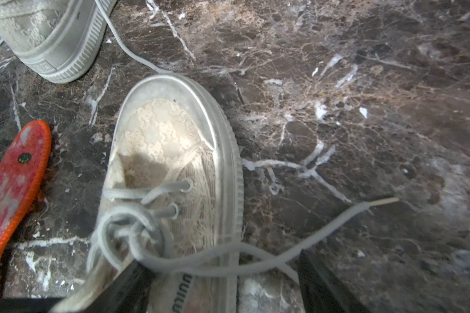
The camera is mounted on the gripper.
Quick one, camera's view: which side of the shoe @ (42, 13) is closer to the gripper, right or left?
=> right
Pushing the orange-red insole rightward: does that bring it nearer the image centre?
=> yes
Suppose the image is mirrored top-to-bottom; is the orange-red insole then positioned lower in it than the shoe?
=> no
